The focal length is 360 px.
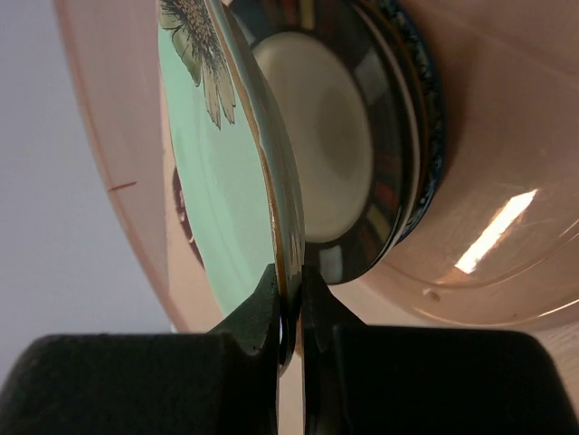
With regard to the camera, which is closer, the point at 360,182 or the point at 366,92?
the point at 366,92

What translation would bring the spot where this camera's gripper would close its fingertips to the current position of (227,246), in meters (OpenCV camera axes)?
(-0.038, -0.007, 0.066)

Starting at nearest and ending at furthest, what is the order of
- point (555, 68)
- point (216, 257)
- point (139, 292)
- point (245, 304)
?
point (245, 304) < point (555, 68) < point (216, 257) < point (139, 292)

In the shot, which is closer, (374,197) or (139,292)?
(374,197)

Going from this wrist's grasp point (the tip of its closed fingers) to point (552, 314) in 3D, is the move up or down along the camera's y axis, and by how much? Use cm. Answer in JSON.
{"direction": "down", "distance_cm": 3.4}

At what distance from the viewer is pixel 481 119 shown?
208 millimetres

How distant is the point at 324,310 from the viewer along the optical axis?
0.10 metres

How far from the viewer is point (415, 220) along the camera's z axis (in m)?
0.23

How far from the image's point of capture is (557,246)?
200 mm

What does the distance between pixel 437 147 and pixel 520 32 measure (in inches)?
2.69

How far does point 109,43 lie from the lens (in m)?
0.28

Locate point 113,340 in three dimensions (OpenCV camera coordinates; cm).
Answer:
(-1.8, 1.2, 3.5)

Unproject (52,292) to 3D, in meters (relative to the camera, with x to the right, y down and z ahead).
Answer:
(-0.473, 0.142, 0.691)

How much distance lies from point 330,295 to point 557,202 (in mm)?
161

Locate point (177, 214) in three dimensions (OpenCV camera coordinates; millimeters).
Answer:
(-219, -11, 671)

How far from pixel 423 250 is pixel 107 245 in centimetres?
63.2

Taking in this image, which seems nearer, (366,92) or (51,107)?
(366,92)

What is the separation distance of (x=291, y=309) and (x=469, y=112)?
0.17 m

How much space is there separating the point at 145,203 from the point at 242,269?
0.579ft

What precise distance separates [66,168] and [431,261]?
546 mm

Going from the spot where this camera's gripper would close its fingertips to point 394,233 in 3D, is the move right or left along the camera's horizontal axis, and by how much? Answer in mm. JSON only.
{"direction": "right", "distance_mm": 63}

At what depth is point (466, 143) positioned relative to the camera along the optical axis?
0.721 ft

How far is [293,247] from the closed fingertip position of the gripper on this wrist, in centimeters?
3.1

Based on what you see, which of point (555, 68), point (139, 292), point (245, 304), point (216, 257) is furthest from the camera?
point (139, 292)

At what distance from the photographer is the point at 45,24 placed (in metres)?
0.42

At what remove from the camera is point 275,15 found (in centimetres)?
22.1

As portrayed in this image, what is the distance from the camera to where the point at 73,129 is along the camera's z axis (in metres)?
0.52
